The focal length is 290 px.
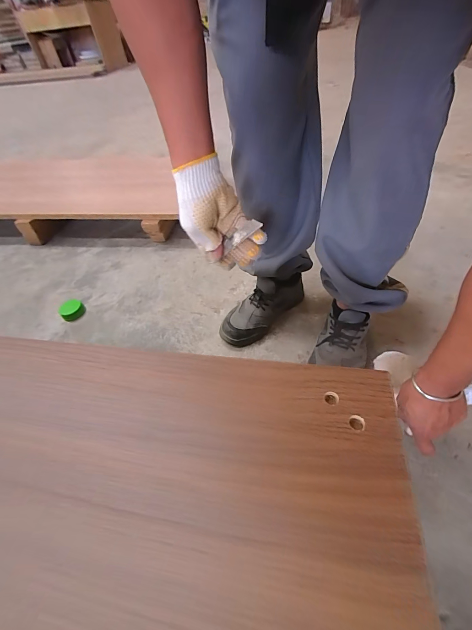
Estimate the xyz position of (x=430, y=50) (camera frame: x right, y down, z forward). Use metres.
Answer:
(0.209, -0.284, 0.301)

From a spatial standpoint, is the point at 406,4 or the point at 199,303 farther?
the point at 199,303

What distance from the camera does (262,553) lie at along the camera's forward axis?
19.6cm

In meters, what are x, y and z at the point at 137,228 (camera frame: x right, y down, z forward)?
(-0.374, -0.331, 1.104)

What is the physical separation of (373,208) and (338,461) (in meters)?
0.334

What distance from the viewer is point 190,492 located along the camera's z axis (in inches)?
8.93

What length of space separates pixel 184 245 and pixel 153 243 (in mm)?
114

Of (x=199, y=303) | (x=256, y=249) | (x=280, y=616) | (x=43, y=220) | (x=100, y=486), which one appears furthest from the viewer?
(x=43, y=220)

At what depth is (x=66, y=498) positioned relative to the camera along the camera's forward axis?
22.4cm

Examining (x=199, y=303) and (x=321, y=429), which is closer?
(x=321, y=429)

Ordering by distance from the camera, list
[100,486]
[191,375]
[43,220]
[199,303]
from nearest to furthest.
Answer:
[100,486] < [191,375] < [199,303] < [43,220]

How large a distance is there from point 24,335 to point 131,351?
629mm

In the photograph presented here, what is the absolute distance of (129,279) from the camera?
88.6cm

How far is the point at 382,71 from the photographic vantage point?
1.065 ft

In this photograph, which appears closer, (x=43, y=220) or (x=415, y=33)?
(x=415, y=33)

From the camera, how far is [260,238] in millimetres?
434

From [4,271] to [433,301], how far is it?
129.5cm

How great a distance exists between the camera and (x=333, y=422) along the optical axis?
0.238 metres

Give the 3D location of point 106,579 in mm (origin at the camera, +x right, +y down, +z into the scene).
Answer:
(-87, 178, 202)

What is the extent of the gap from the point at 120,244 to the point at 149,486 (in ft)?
3.176

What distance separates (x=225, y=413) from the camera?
25.2cm

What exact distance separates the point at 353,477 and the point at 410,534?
4.3cm

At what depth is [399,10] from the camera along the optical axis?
294mm
